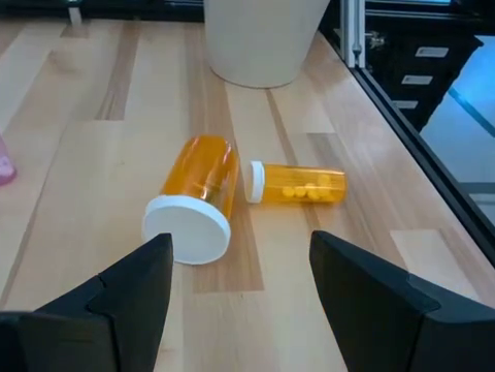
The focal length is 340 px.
### After releasing the wide orange bottle at pixel x=198, y=196, which way in the camera image should the wrist move to get to the slimmer orange bottle at pixel x=299, y=184, right or left?
Right.

### Suppose the slimmer orange bottle at pixel x=299, y=184 and the wide orange bottle at pixel x=198, y=196 swapped positions. From the camera's view, which side of the wide orange bottle at pixel x=198, y=196 would the slimmer orange bottle at pixel x=299, y=184 sit on, left or right?
Left.

